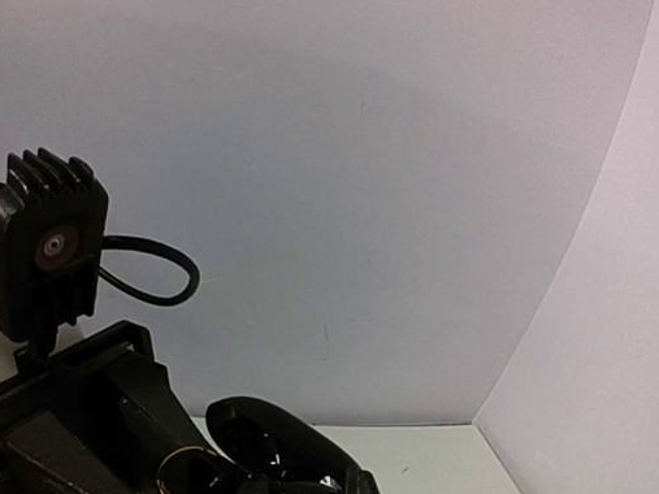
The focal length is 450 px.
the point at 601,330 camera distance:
562 mm
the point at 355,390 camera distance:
640 mm
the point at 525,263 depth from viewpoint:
634 mm
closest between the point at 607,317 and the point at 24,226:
the point at 24,226
